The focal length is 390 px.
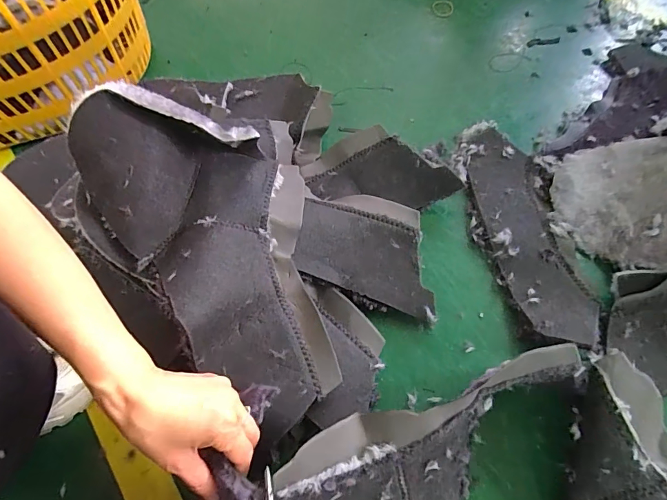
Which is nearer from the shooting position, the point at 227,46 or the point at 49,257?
the point at 49,257

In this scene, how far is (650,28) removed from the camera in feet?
2.110

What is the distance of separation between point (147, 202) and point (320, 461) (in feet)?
0.938

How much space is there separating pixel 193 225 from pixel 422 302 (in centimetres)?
27.1

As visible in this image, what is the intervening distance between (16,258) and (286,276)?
0.236 m

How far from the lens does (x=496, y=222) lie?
508 mm

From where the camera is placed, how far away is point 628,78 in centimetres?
58.8

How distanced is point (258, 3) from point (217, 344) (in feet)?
2.272

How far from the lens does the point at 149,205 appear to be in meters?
0.387

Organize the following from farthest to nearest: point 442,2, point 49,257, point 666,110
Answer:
point 442,2
point 666,110
point 49,257

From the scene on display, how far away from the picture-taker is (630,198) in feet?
1.601

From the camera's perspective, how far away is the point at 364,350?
449mm

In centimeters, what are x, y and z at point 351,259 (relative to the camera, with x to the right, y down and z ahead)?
(2.1, 1.2, 47.3)

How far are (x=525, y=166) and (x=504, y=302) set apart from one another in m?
0.200

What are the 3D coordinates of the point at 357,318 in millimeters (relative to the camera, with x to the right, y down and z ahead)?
(28, 79, 457)

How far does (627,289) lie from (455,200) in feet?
0.731

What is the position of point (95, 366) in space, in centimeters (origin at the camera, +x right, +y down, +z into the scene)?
(-16.9, 8.2, 27.9)

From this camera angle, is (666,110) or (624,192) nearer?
(624,192)

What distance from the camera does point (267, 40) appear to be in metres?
0.726

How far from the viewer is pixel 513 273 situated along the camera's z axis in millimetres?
478

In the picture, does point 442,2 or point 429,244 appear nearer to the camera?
point 429,244

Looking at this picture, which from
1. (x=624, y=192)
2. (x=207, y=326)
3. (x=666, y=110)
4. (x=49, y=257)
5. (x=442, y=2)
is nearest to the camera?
(x=49, y=257)

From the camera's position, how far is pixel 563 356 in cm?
33.9
